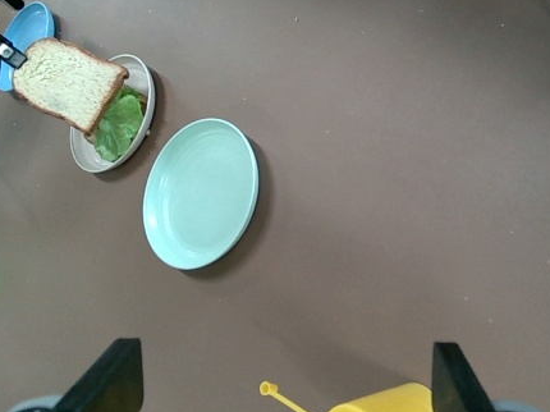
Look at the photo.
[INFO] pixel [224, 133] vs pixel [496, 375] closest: pixel [496, 375]
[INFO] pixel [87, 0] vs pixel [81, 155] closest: pixel [81, 155]
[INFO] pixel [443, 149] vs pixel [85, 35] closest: pixel [443, 149]
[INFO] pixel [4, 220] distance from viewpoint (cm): 99
